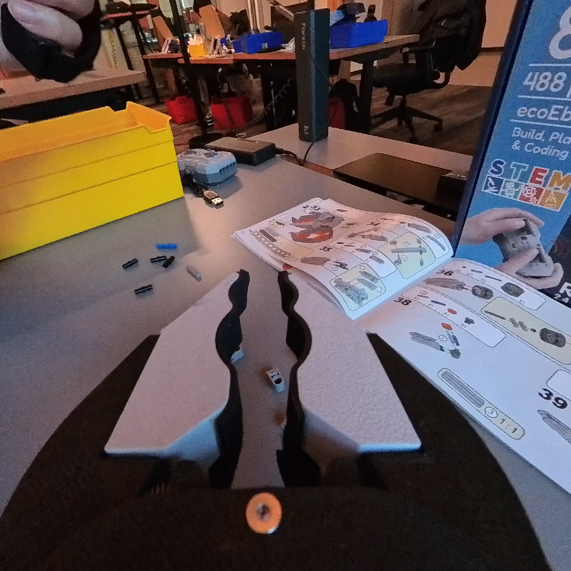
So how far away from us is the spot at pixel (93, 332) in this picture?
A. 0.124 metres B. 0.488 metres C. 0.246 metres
C
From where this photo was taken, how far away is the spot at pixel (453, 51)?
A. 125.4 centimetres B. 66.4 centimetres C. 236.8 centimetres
C
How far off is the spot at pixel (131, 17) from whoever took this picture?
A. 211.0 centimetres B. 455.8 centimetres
B
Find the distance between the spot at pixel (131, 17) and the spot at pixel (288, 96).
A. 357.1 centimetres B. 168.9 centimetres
A
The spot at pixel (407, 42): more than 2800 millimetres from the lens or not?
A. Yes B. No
B
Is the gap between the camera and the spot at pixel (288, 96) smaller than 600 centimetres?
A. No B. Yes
B
